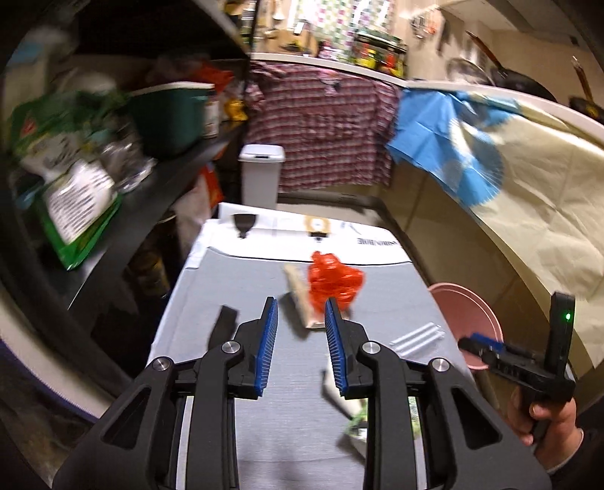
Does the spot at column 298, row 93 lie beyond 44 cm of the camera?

yes

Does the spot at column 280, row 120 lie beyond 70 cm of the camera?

yes

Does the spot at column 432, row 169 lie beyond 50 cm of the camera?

yes

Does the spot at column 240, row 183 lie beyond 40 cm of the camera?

yes

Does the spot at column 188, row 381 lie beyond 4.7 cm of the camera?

yes

